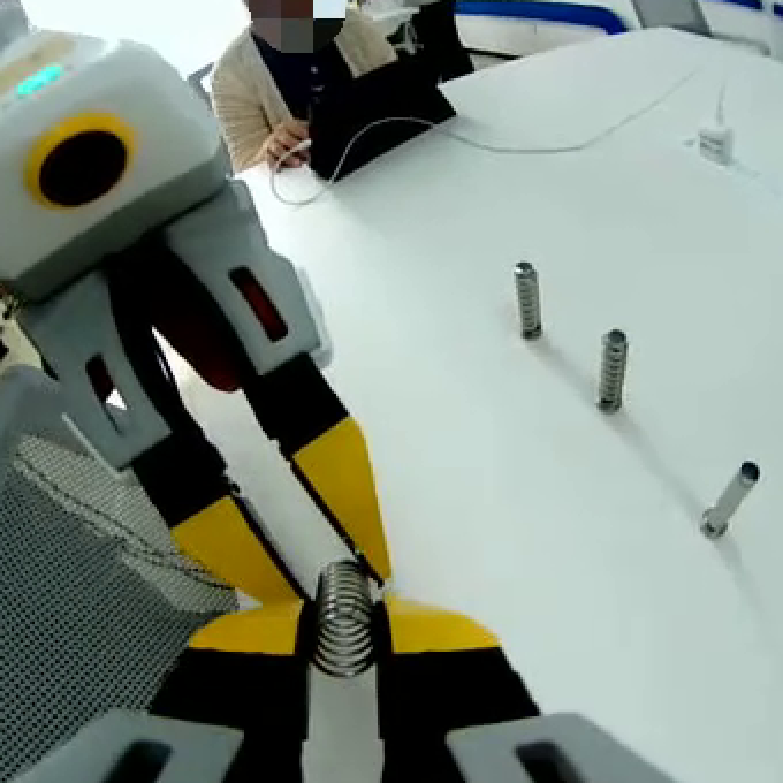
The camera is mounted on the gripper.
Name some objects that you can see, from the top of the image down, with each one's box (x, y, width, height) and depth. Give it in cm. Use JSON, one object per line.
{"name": "black laptop", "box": [309, 60, 147, 120], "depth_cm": 55.8}
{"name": "white power adapter", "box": [698, 85, 37, 81], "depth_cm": 34.3}
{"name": "metal cylinder", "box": [514, 263, 27, 76], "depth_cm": 27.7}
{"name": "metal cylinder", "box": [596, 329, 33, 83], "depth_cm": 22.0}
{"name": "metal cylinder", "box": [700, 461, 60, 78], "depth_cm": 18.0}

